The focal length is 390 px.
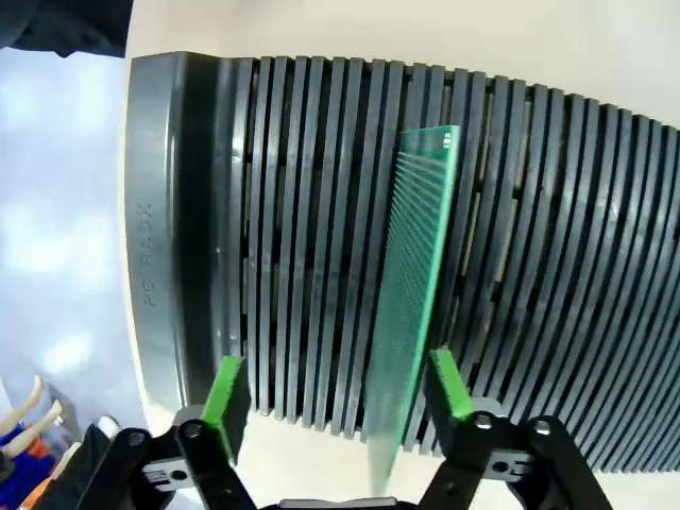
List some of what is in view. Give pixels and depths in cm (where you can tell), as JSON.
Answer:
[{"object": "PCB", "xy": [411, 287]}, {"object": "black slotted rack", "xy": [286, 211], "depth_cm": 16.1}]

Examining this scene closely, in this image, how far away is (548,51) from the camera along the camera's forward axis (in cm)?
13.4

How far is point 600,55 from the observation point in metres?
0.127

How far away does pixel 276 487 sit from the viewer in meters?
0.239

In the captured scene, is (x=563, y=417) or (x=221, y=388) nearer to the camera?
(x=221, y=388)

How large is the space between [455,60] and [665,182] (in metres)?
0.106

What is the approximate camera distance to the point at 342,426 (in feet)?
0.627

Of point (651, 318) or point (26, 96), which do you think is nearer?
point (651, 318)

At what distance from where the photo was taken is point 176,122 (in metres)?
0.141

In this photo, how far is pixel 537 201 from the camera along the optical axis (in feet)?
0.452

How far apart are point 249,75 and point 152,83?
0.136ft

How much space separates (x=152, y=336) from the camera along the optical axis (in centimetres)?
17.4

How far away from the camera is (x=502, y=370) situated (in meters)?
0.158

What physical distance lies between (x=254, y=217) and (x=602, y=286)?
0.512 ft

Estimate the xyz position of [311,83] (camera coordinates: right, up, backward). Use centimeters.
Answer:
(-1.1, 7.1, -14.4)

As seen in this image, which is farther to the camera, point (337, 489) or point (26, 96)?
point (26, 96)

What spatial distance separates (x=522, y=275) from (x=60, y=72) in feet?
6.150

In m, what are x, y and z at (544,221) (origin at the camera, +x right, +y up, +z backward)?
(0.081, 0.016, -0.137)
